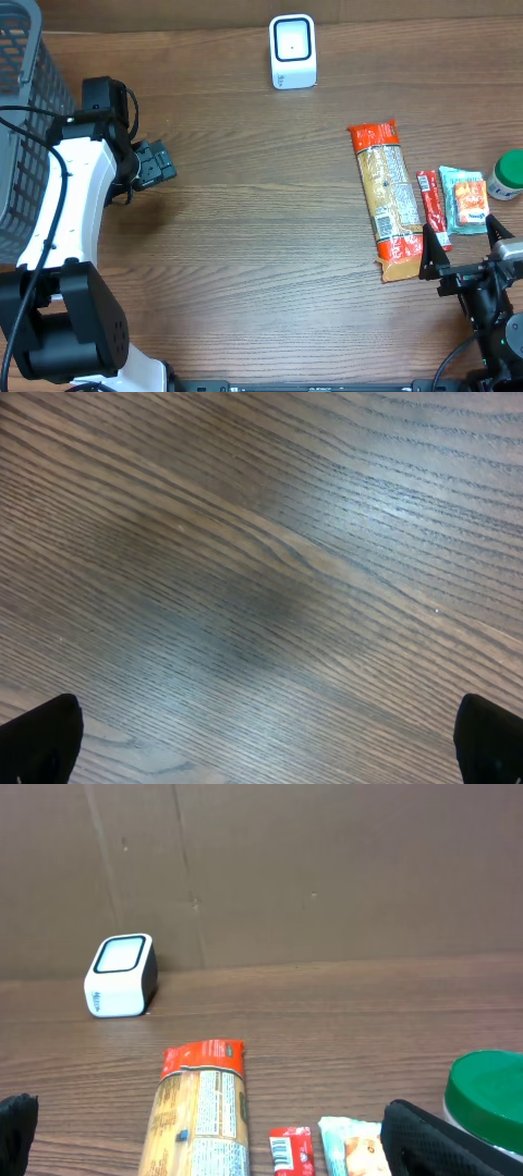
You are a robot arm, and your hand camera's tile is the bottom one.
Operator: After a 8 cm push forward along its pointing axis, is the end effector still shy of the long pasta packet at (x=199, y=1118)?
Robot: Yes
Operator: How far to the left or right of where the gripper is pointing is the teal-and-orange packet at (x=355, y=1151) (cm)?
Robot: Right 9.3 cm
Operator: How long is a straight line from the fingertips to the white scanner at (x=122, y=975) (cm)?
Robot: 44.5 cm
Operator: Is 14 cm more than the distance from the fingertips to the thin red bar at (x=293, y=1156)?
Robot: No
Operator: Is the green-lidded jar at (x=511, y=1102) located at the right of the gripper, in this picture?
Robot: Yes
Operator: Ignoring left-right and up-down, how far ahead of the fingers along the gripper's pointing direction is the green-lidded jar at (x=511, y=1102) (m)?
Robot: 0.088 m
